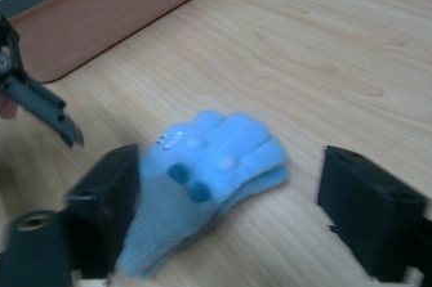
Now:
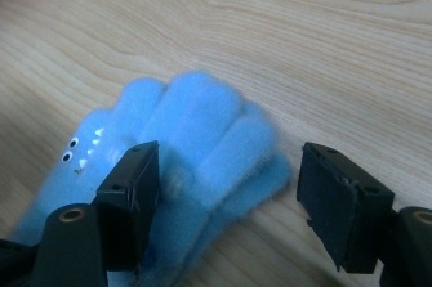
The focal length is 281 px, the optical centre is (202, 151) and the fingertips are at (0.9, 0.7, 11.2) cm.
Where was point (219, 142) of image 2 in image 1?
[254, 150]
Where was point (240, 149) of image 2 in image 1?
[266, 156]
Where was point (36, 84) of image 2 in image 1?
[137, 100]
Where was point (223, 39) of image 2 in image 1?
[261, 95]
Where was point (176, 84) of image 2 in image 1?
[230, 118]
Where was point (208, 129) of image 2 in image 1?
[245, 141]
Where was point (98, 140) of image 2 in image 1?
[178, 137]
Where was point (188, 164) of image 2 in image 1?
[235, 156]
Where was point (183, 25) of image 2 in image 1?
[237, 83]
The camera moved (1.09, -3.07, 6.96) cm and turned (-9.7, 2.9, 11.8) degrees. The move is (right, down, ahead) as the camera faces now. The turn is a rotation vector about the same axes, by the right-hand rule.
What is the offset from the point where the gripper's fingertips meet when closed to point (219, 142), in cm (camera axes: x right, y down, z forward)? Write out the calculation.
Same point in image 1: (254, 150)
Lens distortion: small
With the camera's turn undone = (254, 150) rotated by (9.7, -2.9, -11.8) degrees = (234, 93)
Shift in y = 93 − 142 = -49 px
Pixels from centre = 93 − 151 = -58 px
Depth = (focal length × move down − pixels from centre × move ahead) / shift = (281 × (-3.07) − (-58) × 6.96) / (-49) = (-862.67 − (-403.68)) / (-49) = -458.99 / (-49) = 9.4 cm
Right of the camera = (x − centre x) × depth / focal length = (219 − 202) × 9.4 / 281 = 0.6 cm
Down from the camera = (y − centre y) × depth / focal length = (142 − 151) × 9.4 / 281 = -0.3 cm
Offset = (right, down, depth) − fingertips = (0.6, -0.3, 9.4) − (0.9, 0.7, 11.2) = (-0.3, -1.0, -1.8) cm
Between the fingers? maybe
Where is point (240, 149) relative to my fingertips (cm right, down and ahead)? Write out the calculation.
Same point in image 1: (266, 156)
Lens distortion: small
With the camera's turn undone = (266, 156) rotated by (9.7, -2.9, -11.8) degrees = (247, 97)
Shift in y = 97 − 149 = -52 px
Pixels from centre = 97 − 151 = -54 px
Depth = (focal length × move down − pixels from centre × move ahead) / shift = (281 × (-3.07) − (-54) × 6.96) / (-52) = (-862.67 − (-375.84)) / (-52) = -486.83 / (-52) = 9.4 cm
Right of the camera = (x − centre x) × depth / focal length = (240 − 202) × 9.4 / 281 = 1.3 cm
Down from the camera = (y − centre y) × depth / focal length = (149 − 151) × 9.4 / 281 = -0.1 cm
Offset = (right, down, depth) − fingertips = (1.3, -0.1, 9.4) − (0.9, 0.7, 11.2) = (0.4, -0.8, -1.8) cm
Between the fingers? maybe
